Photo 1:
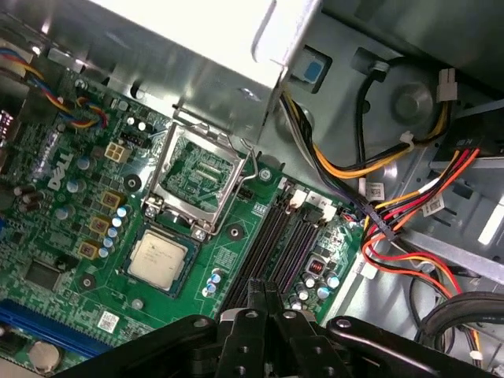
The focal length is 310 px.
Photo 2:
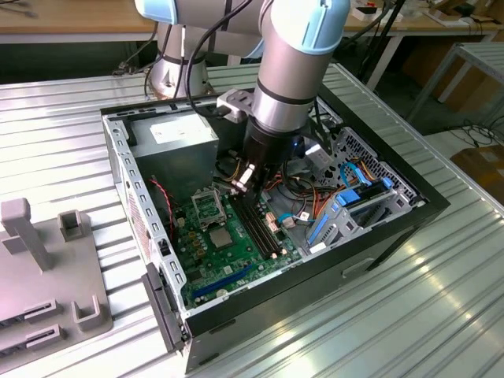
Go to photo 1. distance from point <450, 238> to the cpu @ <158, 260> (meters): 0.199
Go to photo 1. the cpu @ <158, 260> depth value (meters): 0.202
